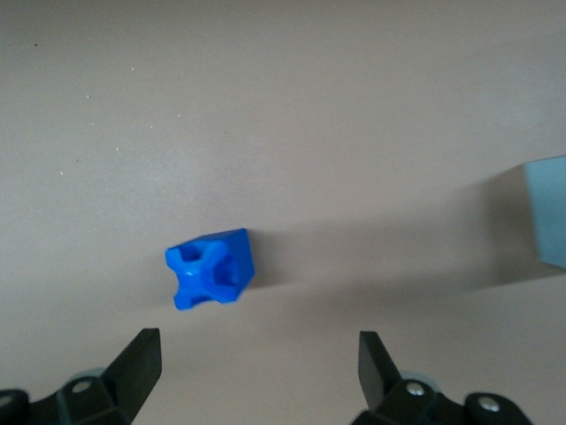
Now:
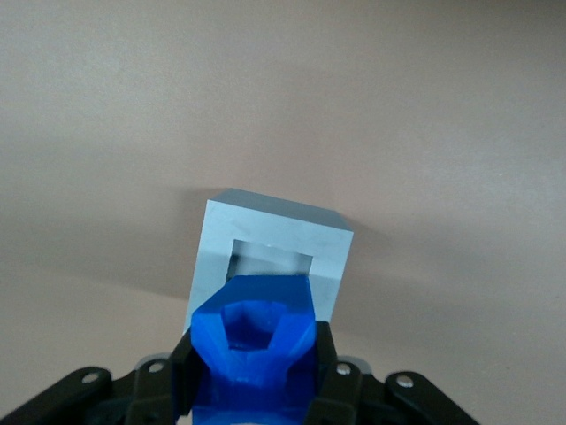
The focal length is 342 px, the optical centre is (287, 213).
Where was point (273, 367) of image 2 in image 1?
moved
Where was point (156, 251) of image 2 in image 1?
[477, 246]
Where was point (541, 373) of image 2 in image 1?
out of view
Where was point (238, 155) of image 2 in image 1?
[517, 134]
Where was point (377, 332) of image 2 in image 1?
out of view
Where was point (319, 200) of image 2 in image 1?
out of view
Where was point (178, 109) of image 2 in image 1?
[451, 118]
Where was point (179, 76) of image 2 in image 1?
[442, 92]
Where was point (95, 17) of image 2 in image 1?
[359, 76]
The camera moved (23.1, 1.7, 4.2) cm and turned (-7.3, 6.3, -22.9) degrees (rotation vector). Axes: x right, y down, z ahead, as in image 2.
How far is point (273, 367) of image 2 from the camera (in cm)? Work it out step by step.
Match in image 1: it moved, so can't triangulate
Estimated depth ≈ 12.0 cm
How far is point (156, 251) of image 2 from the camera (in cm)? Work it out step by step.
Match in image 1: (477, 246)
Lens distortion: small
Corrected for the turn = (477, 246) rotated by (7.3, -6.3, 22.9) degrees = (411, 262)
Shift in x = 411 - 156 = 255 px
Pixels from centre = 411 - 287 = 124 px
Depth = (focal length × move right - pixels from centre × move ahead) / shift = (342 × 23.1 - 124 × 4.2) / 255 = (7900.2 - 520.8) / 255 = 7379.4 / 255 = 28.9 cm
